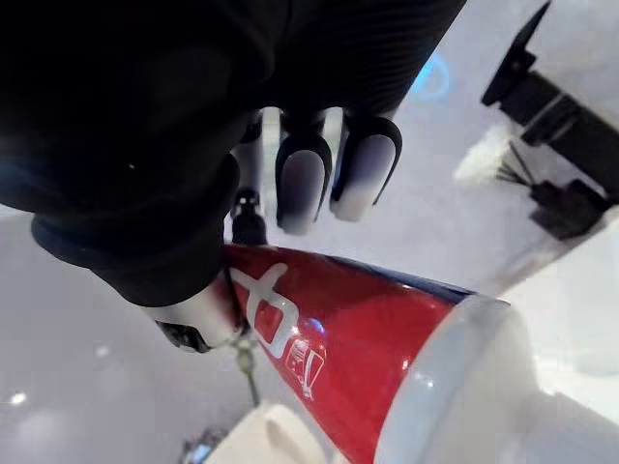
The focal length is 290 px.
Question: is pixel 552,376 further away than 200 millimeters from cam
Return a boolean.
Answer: true

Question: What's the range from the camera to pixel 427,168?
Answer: ~45.5 centimeters

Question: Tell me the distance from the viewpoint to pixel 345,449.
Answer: ~7.2 centimeters

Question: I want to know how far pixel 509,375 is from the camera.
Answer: ~6.1 centimeters

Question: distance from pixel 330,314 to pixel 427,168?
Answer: ~44.3 centimeters

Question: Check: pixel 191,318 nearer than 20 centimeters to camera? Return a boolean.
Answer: true

